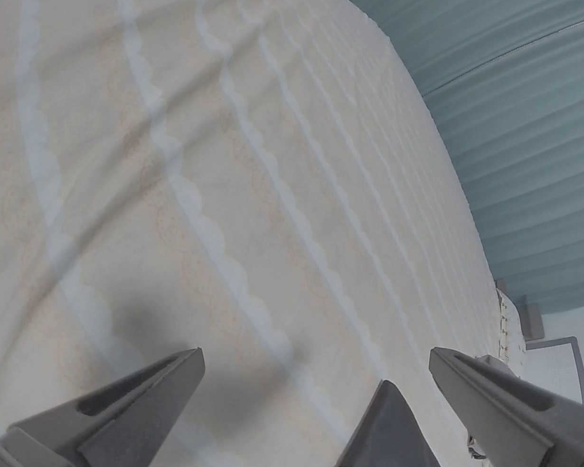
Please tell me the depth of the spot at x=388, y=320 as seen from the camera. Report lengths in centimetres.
About 25.4 centimetres.
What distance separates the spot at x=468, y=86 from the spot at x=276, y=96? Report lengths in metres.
1.480 metres
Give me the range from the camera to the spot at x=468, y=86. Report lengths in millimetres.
It's roughly 1053 millimetres from the lens.
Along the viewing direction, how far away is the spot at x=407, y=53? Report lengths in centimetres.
Maybe 118.3 centimetres.
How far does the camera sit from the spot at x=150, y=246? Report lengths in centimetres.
Maybe 12.3 centimetres.
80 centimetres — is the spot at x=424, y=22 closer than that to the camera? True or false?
False.
